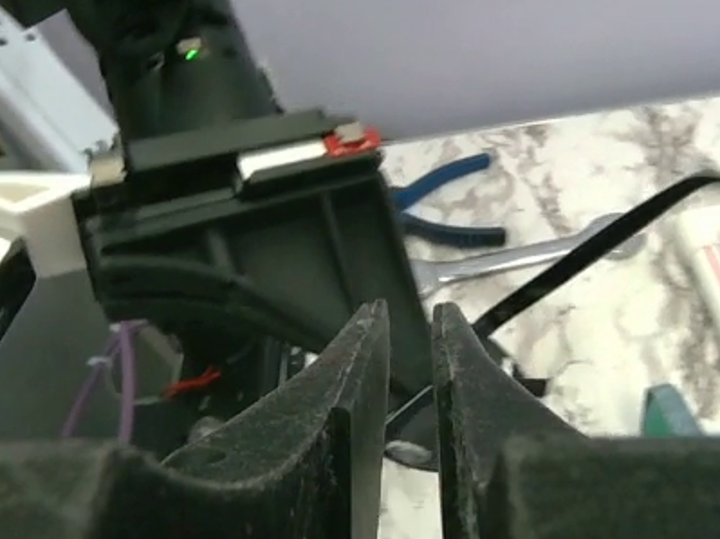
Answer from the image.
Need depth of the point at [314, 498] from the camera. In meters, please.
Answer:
It's about 0.072 meters away.
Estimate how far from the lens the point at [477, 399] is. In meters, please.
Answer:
I'd estimate 0.090 meters.
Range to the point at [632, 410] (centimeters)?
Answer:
About 49.4 centimeters.
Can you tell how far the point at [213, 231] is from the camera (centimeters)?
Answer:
Roughly 23.3 centimeters from the viewpoint.
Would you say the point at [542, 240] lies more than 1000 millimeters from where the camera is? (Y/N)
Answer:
N
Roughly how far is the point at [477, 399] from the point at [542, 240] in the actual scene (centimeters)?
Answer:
55.0 centimeters or so.
